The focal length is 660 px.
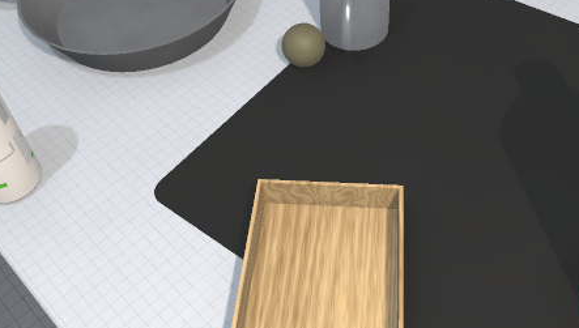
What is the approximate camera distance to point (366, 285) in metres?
0.493

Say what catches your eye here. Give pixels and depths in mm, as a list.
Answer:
- ball [303, 45]: 619 mm

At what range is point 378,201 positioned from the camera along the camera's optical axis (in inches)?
20.80

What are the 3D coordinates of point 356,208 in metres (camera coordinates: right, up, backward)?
(0.055, -0.036, -0.537)

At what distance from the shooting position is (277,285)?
498 millimetres

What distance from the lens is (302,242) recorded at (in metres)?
0.520

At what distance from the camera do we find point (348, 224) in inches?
20.78

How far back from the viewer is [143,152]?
59.7 centimetres

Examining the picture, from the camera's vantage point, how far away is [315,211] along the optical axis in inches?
21.19

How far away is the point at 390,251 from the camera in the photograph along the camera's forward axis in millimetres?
509

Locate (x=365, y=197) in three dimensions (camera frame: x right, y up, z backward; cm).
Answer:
(6.1, -2.7, -52.6)
